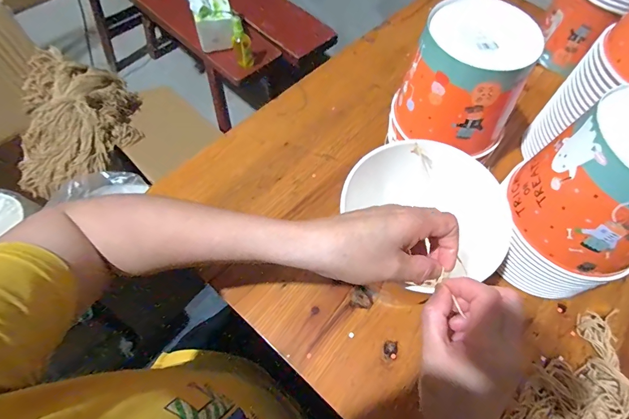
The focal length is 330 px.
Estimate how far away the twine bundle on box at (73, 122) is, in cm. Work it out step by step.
Endpoints: (47, 48), (47, 199)
Actual size ~ 35.2 cm
Apparent size = 199 - 48 = 151 px
Distance = focal length * actual size / apparent size = 330 * 35.2 / 151 = 76.9 cm
